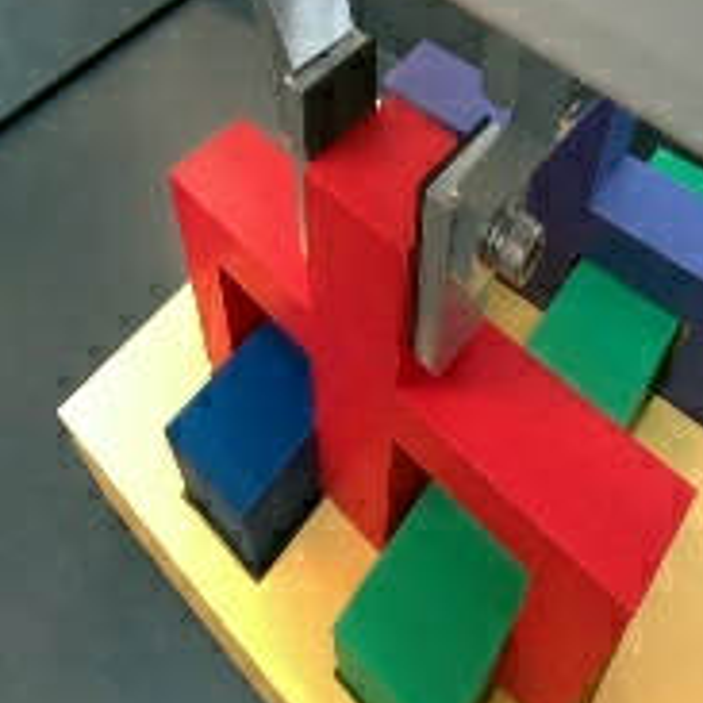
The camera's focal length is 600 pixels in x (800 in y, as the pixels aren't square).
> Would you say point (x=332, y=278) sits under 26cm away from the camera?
yes
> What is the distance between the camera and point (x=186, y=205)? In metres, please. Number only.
0.184
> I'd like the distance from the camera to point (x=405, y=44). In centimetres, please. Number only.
43.3
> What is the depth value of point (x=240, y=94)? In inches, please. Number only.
16.4
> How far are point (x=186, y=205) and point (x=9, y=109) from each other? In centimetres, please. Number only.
30.0
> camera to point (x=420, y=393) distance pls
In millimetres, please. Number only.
138
